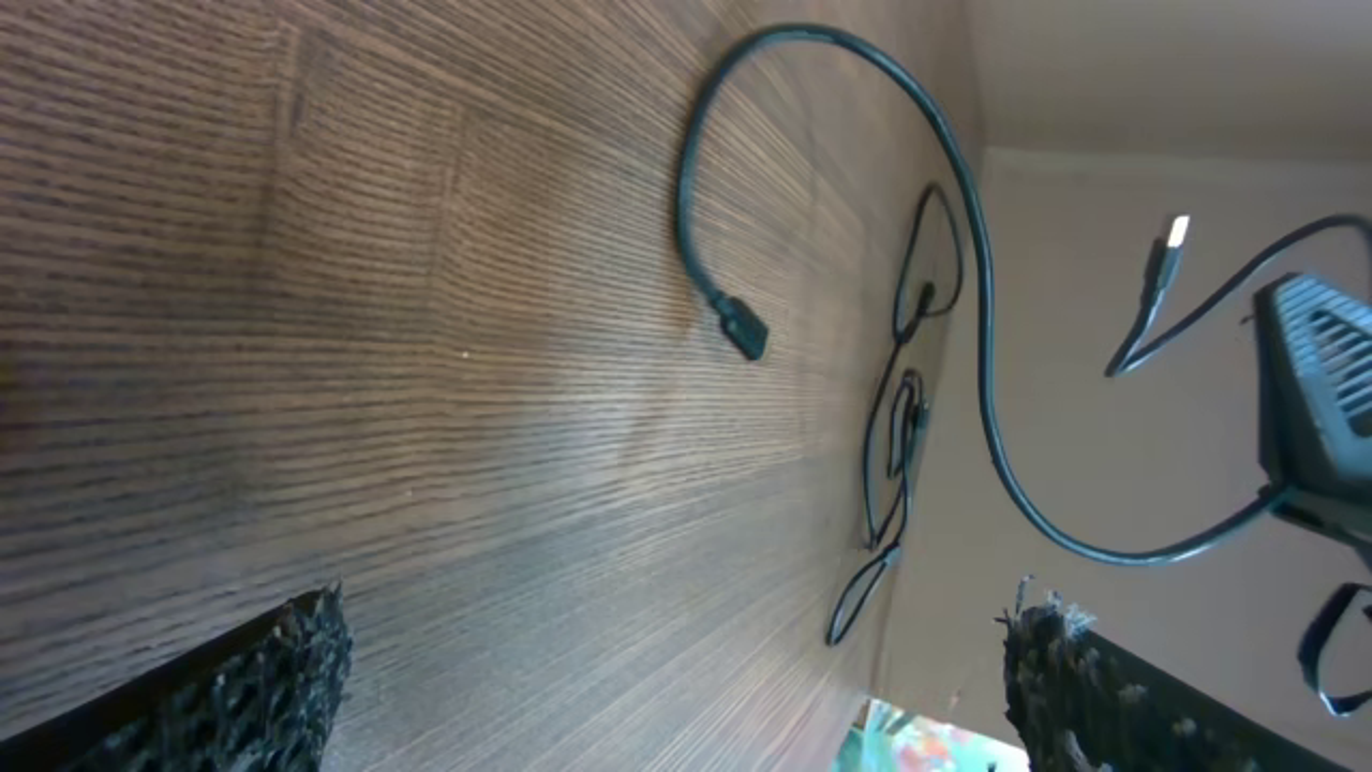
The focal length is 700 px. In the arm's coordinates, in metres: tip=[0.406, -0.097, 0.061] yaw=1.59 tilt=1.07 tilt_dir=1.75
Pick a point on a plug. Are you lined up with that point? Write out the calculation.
Plug: pixel (740, 322)
Spot straight below the gripper: (319, 499)
Gap right in the image ≈ 0.184 m
Gap up in the image ≈ -0.001 m
Image right, in the arm's axes = (cos(yaw), sin(yaw)) = (cos(1.59), sin(1.59)) = (-0.019, 1.000)
Image up, in the arm's axes = (-sin(yaw), cos(yaw)) = (-1.000, -0.019)
Move = gap right · image right + gap up · image up = 0.184 · (-0.019, 1.000) + (-0.001) · (-1.000, -0.019) = (-0.002, 0.184) m
Goal = tip + move = (0.406, -0.097) + (-0.002, 0.184) = (0.404, 0.087) m
Length of the move = √((-0.002)² + 0.184²) = 0.184 m
Lined up (within 0.02 m)? 0.184 ≥ 0.02, so no
